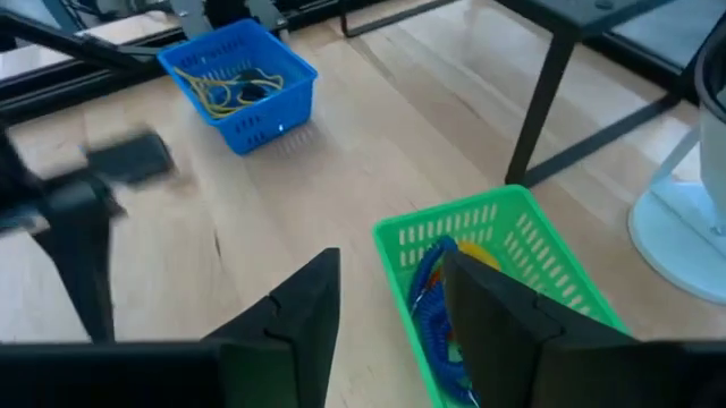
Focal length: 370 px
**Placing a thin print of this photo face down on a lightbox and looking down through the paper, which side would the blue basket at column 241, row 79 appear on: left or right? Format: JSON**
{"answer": "right"}

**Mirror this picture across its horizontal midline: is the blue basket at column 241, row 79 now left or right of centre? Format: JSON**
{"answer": "left"}

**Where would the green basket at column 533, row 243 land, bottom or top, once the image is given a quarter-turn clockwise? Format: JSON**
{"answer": "bottom"}

